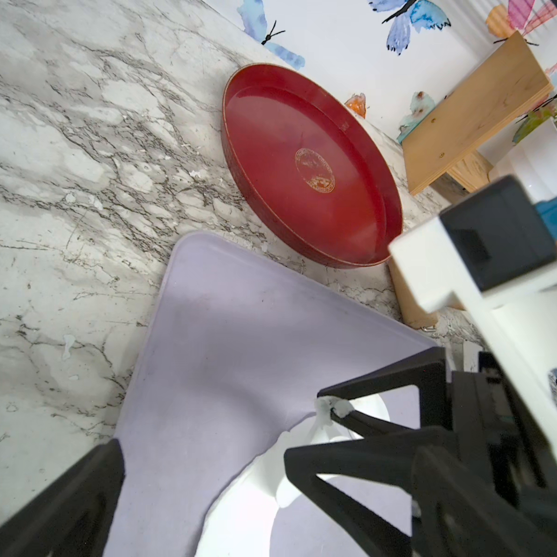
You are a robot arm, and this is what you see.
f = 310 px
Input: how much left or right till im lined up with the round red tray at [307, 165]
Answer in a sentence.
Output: Seen from the wrist camera, the round red tray at [307, 165] is offset from the fingertips by 2 in to the right.
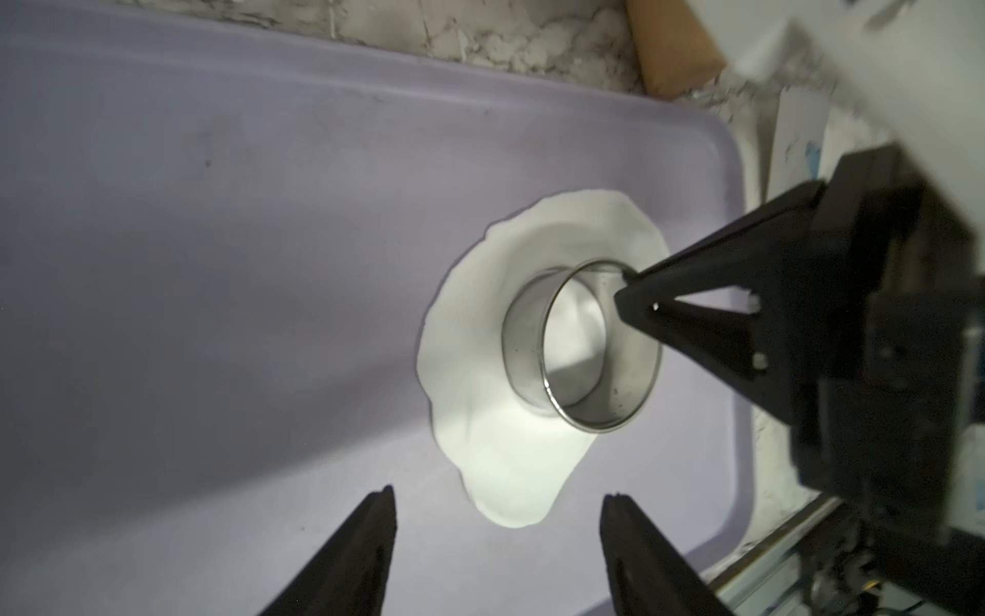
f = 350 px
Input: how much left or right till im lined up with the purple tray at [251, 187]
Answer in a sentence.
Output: Seen from the wrist camera, the purple tray at [251, 187] is offset from the fingertips by 4 in to the left.
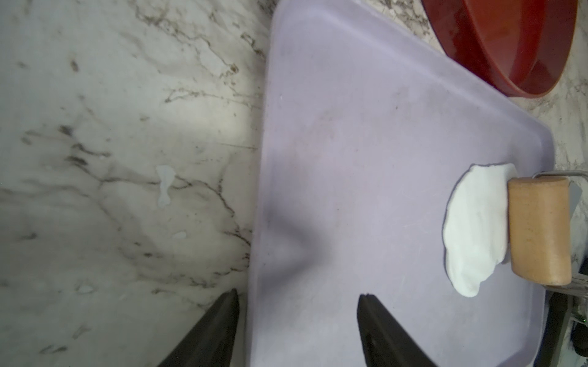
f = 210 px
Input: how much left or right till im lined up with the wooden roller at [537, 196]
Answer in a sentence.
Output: Seen from the wrist camera, the wooden roller at [537, 196] is offset from the fingertips by 9 in to the right.
